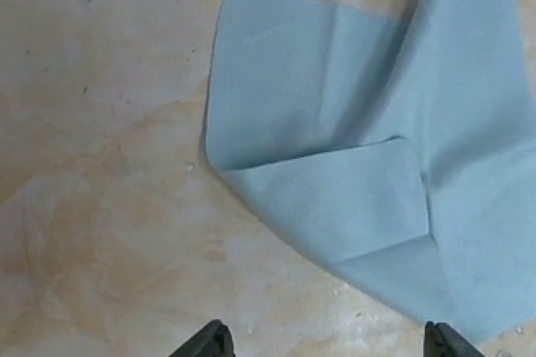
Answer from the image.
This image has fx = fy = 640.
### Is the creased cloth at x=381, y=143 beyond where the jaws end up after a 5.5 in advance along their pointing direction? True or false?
False

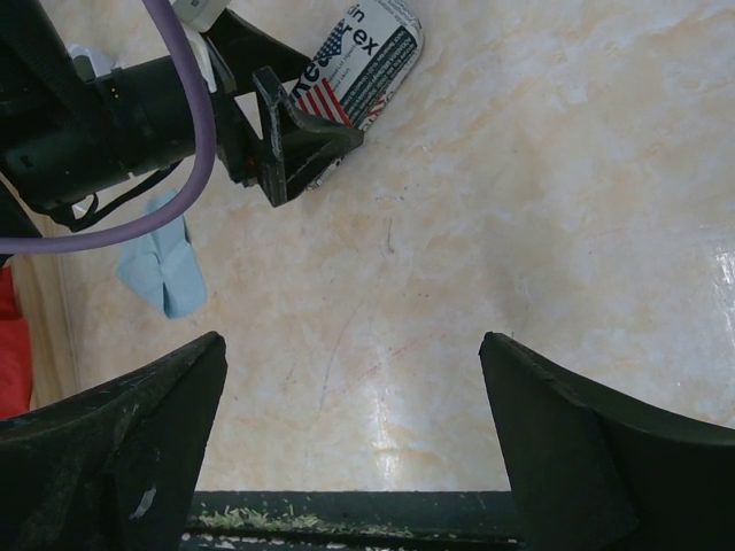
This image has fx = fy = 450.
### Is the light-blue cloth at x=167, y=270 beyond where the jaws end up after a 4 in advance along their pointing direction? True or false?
True

